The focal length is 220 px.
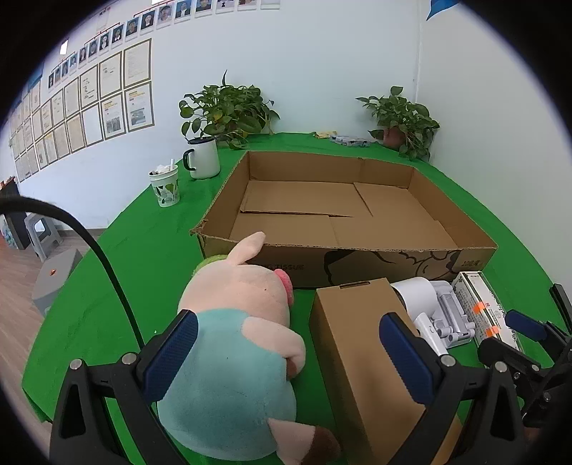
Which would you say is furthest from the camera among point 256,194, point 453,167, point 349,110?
point 349,110

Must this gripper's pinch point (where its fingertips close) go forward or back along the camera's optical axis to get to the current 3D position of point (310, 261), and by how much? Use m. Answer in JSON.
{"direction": "forward", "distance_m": 0.083}

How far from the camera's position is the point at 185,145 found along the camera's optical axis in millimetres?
1083

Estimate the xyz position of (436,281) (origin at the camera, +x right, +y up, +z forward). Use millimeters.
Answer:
(191, -45, 233)

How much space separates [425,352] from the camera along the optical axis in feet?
0.219

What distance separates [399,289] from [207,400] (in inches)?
7.41

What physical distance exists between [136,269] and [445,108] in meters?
1.215

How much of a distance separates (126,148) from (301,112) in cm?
114.1

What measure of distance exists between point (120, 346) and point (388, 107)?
124.2cm

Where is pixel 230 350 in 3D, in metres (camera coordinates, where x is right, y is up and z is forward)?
(-0.030, -0.055, 0.104)

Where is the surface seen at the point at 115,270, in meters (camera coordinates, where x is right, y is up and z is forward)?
(-0.248, -0.034, 0.241)

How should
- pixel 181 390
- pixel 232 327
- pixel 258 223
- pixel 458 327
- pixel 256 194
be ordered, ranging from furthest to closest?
pixel 256 194, pixel 258 223, pixel 458 327, pixel 232 327, pixel 181 390

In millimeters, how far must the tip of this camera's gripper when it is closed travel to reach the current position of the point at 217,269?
64

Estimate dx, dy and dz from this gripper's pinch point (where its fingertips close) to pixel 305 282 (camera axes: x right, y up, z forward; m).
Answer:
(0.019, -0.003, 0.103)

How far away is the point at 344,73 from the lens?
2.788ft

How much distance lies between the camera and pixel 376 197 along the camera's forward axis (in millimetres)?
435

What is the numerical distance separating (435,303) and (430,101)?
44.23 inches

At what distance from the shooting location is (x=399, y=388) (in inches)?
4.42

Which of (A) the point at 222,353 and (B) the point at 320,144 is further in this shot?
(B) the point at 320,144

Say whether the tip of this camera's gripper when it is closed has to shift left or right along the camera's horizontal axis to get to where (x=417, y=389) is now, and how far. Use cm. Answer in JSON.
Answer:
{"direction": "right", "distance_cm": 5.0}

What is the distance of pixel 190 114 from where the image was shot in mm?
718

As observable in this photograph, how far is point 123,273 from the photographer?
24.0 cm

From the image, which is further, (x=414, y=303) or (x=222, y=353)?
(x=414, y=303)

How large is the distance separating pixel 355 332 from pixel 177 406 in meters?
0.129

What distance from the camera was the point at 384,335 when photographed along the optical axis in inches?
3.86

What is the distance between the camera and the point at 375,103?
90.4 centimetres

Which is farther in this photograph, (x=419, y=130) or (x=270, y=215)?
(x=419, y=130)
